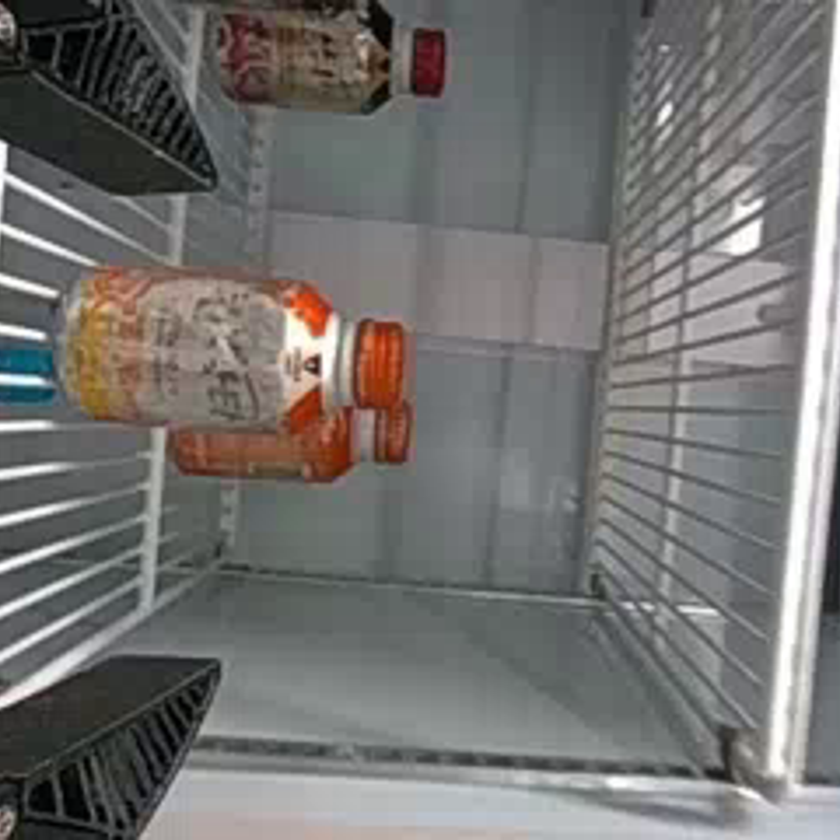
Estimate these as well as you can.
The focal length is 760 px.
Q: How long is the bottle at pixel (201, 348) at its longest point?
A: About 0.134 meters, I think.
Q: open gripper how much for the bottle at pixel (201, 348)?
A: Best guess: 0.063 meters.
